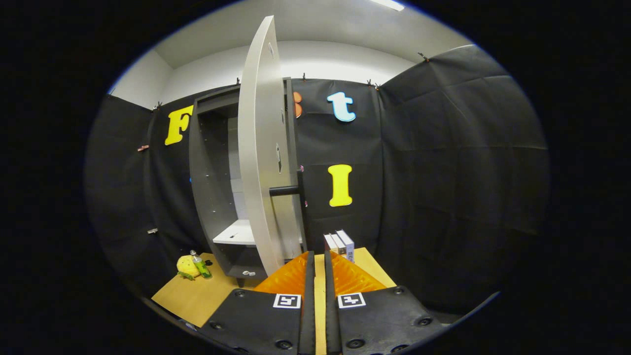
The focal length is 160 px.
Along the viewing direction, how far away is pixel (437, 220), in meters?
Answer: I'd say 0.705 m.
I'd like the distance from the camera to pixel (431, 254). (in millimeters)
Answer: Its depth is about 716 mm.
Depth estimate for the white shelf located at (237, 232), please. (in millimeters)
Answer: That's 585 mm.
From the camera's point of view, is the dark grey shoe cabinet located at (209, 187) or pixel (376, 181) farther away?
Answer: It's pixel (376, 181).
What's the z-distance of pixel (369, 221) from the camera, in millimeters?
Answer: The depth is 1148 mm.
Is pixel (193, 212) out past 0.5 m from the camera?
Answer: yes
